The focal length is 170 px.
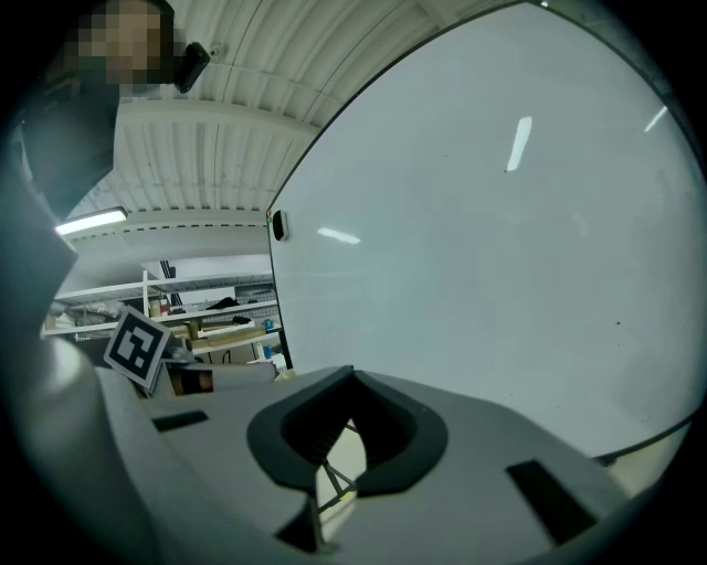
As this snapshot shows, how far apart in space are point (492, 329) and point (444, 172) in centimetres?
23.8

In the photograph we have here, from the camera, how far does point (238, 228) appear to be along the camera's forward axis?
253.4cm

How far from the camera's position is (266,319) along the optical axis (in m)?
2.072

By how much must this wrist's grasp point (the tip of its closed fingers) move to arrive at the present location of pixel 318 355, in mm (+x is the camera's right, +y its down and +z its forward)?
(-103, 182, 379)

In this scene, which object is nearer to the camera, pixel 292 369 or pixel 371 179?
pixel 371 179

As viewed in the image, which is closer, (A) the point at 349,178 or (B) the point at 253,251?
(A) the point at 349,178

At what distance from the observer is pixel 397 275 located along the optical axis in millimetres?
285

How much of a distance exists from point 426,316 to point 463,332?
0.061 m

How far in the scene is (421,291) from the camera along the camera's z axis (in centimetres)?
25.6

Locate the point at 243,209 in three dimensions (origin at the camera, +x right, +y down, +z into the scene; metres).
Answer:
(-1.750, -1.128, 2.247)

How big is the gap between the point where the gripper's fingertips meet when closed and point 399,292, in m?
0.200

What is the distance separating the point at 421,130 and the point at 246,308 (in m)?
2.412

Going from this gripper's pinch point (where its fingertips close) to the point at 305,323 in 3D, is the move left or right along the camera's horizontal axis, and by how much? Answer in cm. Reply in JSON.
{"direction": "left", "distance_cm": 15.2}

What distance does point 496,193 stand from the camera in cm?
16.7

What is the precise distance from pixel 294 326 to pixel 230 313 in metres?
1.862

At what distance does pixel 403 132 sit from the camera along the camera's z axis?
0.245 meters

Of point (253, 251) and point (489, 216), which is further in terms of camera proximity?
point (253, 251)

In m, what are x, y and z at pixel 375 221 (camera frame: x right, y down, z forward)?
(0.040, -0.113, 0.308)

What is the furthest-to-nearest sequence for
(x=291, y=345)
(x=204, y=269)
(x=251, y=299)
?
(x=204, y=269) > (x=251, y=299) > (x=291, y=345)

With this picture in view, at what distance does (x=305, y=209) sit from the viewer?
483 mm

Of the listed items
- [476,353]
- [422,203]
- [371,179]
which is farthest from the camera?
[371,179]

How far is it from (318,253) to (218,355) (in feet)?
9.593

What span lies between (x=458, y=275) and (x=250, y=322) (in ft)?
7.444

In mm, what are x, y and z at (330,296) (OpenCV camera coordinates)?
(-59, 41, 418)

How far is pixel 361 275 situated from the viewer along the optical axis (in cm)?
34.1

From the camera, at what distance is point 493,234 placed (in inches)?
7.01

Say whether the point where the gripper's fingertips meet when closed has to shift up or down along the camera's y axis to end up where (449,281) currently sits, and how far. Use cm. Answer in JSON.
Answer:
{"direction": "up", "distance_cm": 5.1}
